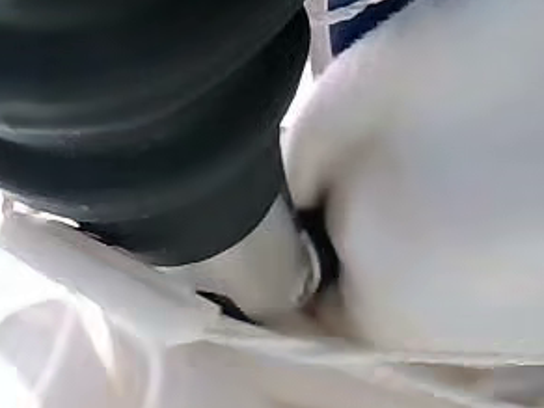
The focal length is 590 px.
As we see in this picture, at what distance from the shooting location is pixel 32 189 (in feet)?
0.234

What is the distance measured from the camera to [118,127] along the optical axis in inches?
2.55

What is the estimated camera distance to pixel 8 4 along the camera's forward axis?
0.182 feet

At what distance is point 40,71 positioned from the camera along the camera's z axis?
0.059 m

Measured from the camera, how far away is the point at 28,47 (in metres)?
0.059
